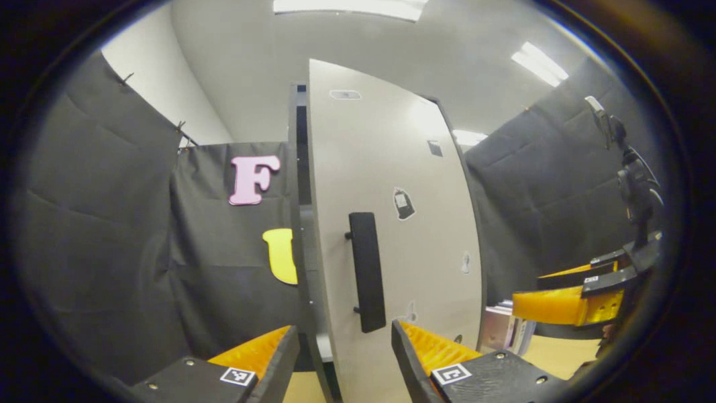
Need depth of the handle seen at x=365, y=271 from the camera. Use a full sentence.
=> In this image, the depth of the handle seen at x=365, y=271 is roughly 24.2 centimeters.
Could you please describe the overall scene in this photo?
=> A pale door with a dark vertical handle stands slightly open in front of a gripper with orange and black fingers. Dark fabric hangs around the area, with a pink letter F and a yellow shape on it to the left. Another robot arm with orange parts is visible on the right, and bright lights shine from the ceiling.
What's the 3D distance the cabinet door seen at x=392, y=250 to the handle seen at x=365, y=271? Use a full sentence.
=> The vector from the cabinet door seen at x=392, y=250 to the handle seen at x=365, y=271 has a length of 5.6 centimeters.
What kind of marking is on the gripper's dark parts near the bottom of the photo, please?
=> Square black-and-white patterned tags
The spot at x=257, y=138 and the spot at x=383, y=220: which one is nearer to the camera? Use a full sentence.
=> When the spot at x=257, y=138 and the spot at x=383, y=220 are compared by distance to the camera, the closer is the spot at x=383, y=220.
